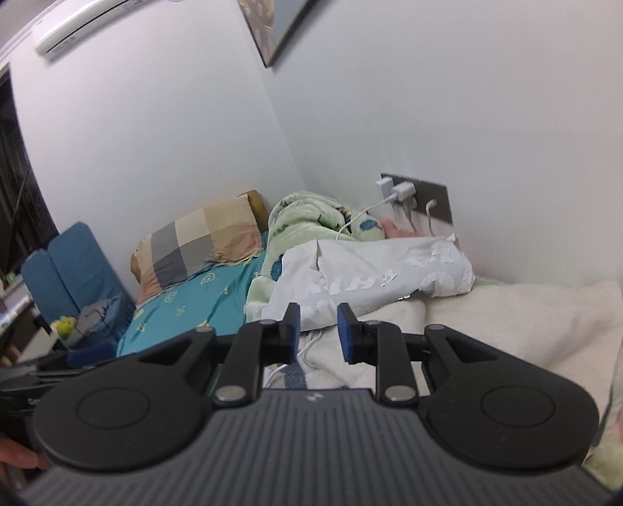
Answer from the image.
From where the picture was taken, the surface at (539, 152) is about 30 centimeters away.
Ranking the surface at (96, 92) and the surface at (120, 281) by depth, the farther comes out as the surface at (120, 281).
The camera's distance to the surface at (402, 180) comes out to 67 centimeters.
